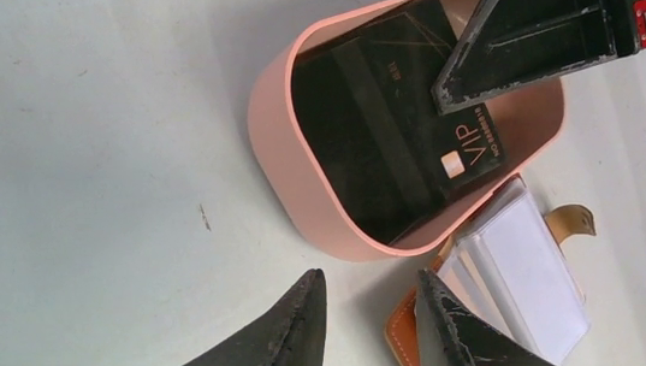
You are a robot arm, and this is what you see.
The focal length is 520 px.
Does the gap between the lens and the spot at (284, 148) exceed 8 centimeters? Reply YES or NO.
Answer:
YES.
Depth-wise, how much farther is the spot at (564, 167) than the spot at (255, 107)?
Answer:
14.6 centimeters.
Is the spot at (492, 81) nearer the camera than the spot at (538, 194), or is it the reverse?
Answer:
The spot at (492, 81).
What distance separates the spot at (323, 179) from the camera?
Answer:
18.8 centimeters.
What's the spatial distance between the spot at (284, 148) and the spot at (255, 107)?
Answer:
2.3 centimeters.
